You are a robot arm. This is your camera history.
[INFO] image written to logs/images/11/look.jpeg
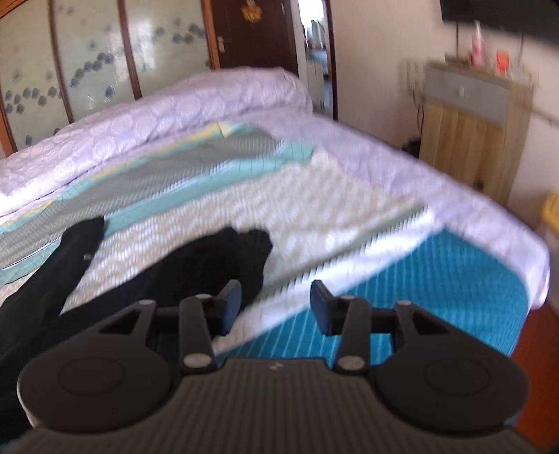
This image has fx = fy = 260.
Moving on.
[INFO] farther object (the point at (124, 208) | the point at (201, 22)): the point at (201, 22)
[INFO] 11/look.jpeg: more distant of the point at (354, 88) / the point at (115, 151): the point at (354, 88)
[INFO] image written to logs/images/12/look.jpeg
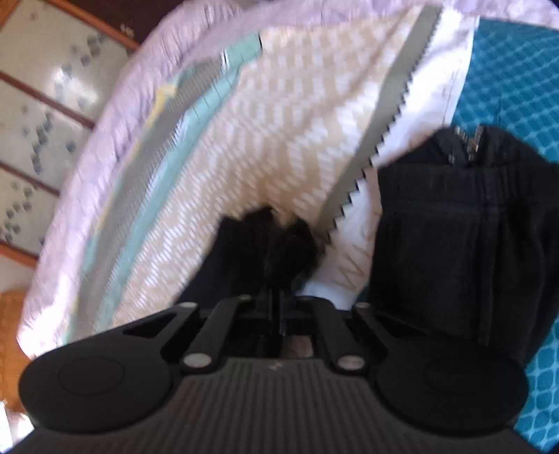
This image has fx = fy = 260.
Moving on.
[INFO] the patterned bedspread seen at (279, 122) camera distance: 0.245m
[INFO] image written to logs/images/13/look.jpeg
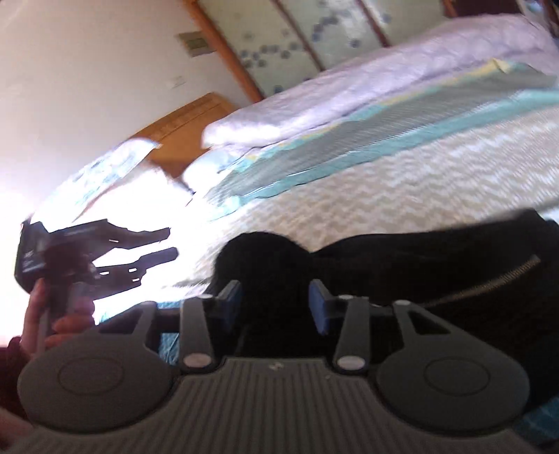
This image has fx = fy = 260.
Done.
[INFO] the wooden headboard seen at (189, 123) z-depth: 1.634m
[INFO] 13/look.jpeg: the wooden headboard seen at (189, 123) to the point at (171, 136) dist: 0.200m
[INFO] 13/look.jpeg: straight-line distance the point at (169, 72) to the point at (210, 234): 1.659m
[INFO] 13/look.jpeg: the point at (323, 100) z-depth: 1.042m
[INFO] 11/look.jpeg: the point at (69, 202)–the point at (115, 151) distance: 0.346m
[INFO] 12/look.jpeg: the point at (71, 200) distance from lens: 0.821m
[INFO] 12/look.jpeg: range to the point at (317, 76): 0.230m
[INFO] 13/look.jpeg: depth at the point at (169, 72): 1.651m
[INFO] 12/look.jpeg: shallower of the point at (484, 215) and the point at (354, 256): the point at (484, 215)
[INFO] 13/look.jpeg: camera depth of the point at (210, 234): 0.704m
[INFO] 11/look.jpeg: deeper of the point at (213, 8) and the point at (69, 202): the point at (213, 8)
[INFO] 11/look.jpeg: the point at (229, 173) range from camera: 0.549m
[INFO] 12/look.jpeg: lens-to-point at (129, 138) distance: 0.780m
